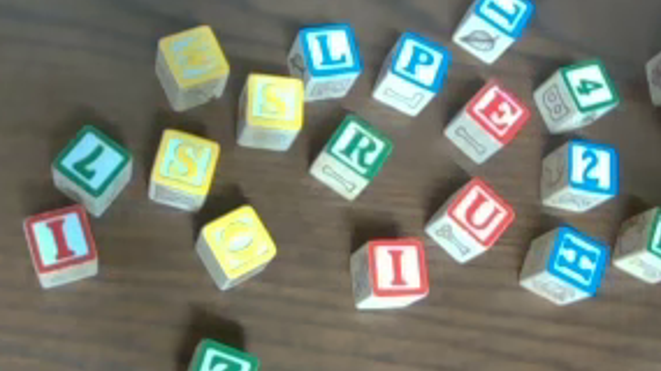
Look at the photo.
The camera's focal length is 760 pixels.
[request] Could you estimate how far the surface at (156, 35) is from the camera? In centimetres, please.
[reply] about 43.7 cm
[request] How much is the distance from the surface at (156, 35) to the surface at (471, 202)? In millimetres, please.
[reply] about 201 mm
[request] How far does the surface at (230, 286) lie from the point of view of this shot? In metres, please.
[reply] about 0.391 m
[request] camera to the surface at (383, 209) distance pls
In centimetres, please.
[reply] about 43.9 cm
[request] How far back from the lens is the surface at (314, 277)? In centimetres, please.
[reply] about 41.3 cm
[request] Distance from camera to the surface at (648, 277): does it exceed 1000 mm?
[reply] nope
